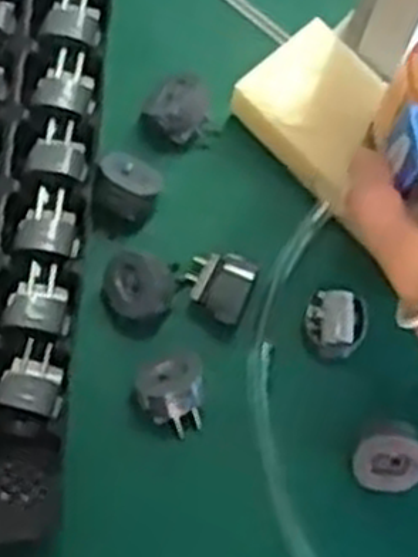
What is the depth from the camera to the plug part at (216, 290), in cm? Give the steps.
Edges: (240, 255), (214, 319)
Physical size across the view ≈ 2.9 cm
Size in pixels = √((240 − 214)² + (319 − 255)²) = 69 px
Focal length ≈ 1090 px
Depth = focal length × physical size ÷ size in pixels = 1090 × 2.9 ÷ 69 = 45.8 cm
